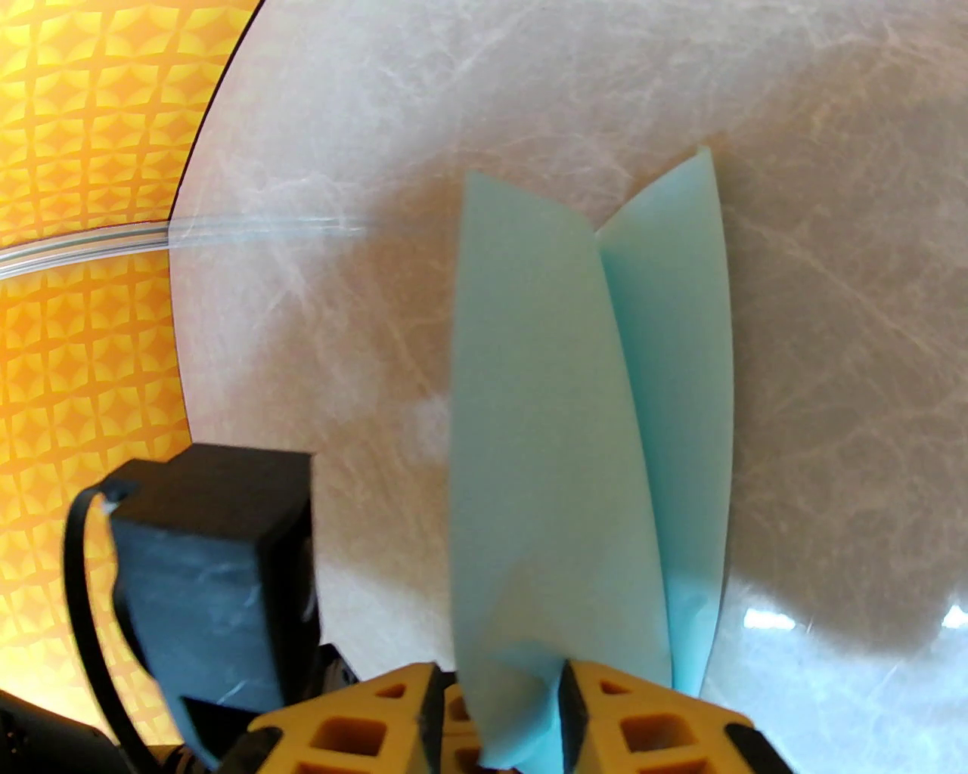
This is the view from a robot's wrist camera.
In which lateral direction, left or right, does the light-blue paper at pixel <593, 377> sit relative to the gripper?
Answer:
right
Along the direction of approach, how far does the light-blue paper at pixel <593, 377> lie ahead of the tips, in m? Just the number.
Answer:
0.031
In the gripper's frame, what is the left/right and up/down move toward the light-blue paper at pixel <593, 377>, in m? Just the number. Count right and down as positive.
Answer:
0.018, -0.047
